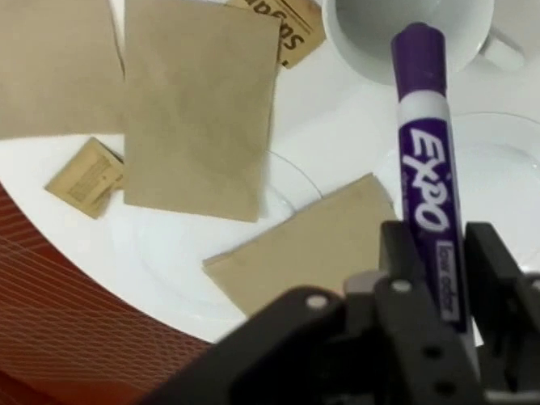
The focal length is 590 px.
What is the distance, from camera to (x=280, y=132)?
17.84 inches

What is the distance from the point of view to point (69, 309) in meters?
0.94

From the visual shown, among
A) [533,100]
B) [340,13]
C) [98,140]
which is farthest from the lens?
[98,140]

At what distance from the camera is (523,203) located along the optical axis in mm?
473

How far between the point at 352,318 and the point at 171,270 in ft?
1.36

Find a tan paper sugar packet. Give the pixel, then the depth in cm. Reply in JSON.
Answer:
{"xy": [290, 18], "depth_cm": 40.4}

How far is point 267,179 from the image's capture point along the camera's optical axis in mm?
474

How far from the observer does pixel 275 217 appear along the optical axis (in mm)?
491

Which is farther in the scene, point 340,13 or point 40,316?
point 40,316

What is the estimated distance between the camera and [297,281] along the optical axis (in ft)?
1.71

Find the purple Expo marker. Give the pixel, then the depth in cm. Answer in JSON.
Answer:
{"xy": [424, 145], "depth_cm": 16.6}

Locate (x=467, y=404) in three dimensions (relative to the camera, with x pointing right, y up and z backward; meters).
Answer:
(0.028, -0.029, -0.082)

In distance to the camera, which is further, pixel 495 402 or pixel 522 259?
pixel 522 259

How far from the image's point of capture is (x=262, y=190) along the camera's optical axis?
1.565 ft

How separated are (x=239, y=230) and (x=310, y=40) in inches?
6.67

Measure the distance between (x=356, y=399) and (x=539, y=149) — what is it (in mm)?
385

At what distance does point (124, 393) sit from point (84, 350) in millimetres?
113

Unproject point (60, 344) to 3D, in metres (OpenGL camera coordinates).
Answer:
(-0.330, -0.226, -0.983)

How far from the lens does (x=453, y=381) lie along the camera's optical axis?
0.09m
